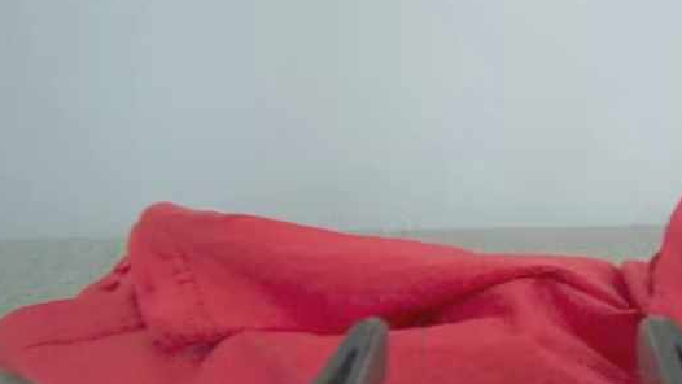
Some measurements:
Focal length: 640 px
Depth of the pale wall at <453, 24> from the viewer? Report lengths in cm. 52.3
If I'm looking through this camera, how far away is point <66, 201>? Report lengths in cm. 51.0
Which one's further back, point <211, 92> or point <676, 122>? point <676, 122>
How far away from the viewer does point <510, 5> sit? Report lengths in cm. 52.6
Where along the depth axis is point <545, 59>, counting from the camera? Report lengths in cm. 54.6
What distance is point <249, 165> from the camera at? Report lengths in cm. 52.9
